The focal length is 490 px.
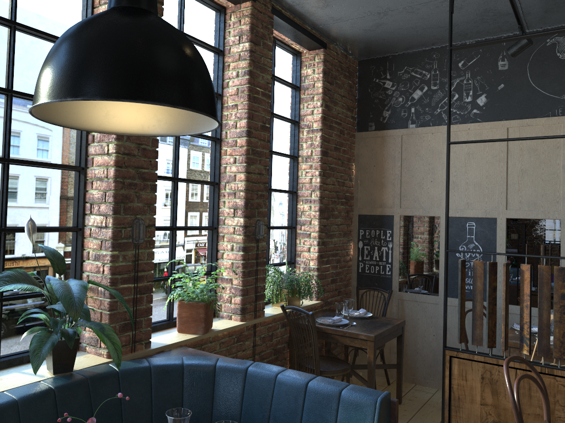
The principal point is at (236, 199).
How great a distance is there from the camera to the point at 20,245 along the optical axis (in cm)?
248

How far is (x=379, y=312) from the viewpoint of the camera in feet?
16.4

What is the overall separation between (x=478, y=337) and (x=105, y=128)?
248 cm

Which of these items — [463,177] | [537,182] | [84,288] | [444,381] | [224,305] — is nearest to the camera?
[84,288]

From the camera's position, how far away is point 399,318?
4.86 metres

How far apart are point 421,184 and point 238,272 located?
90.0 inches

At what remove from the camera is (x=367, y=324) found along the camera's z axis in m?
4.04

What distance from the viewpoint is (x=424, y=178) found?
4.78m

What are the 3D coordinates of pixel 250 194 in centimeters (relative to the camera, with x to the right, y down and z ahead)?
(10, -4, 362)

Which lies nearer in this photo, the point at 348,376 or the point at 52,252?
the point at 52,252

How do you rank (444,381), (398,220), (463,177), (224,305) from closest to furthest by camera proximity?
(444,381) < (224,305) < (463,177) < (398,220)

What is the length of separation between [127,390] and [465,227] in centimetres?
350

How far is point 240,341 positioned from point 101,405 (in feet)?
4.65

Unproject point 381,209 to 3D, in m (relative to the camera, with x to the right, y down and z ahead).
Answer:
(1.50, 0.11, 5.01)

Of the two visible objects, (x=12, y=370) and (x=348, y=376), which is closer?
(x=12, y=370)

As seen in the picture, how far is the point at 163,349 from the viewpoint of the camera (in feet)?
9.38

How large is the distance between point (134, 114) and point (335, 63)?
3580 mm

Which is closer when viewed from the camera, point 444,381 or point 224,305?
point 444,381

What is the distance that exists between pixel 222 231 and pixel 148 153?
1.10 m

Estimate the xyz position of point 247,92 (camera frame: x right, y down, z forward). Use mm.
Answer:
(81, -792, 3622)

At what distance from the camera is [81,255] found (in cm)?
272

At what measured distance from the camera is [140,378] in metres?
2.44

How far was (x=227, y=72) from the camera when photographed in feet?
12.2
